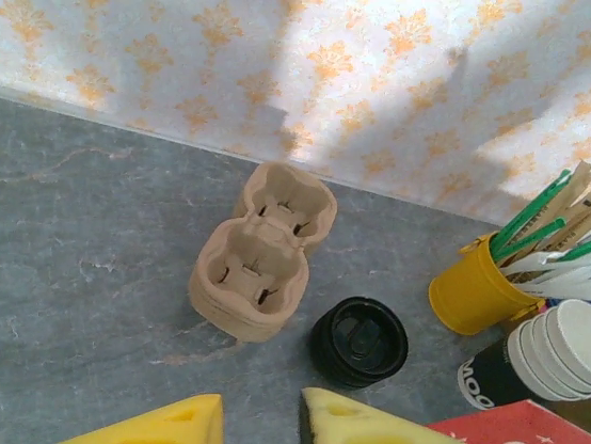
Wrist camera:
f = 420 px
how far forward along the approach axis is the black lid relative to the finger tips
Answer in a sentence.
The approach depth from the fingertips to the black lid is about 11.6 inches.

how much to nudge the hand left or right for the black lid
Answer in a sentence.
With respect to the gripper tips, the lateral displacement of the black lid is 4.1 inches to the right.

